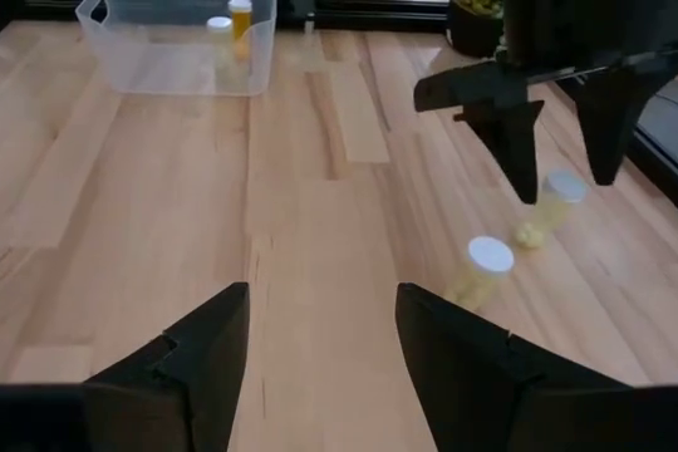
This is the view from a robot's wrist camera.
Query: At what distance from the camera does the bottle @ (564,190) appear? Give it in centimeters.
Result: It's 28.0 cm away.
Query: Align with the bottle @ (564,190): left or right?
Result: Hmm, right.
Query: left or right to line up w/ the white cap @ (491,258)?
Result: Right, that's it.
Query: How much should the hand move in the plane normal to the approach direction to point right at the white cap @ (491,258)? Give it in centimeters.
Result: Move the gripper 10.6 cm to the right and 4.2 cm down.
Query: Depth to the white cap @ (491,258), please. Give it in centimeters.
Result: Its depth is about 23.4 cm.
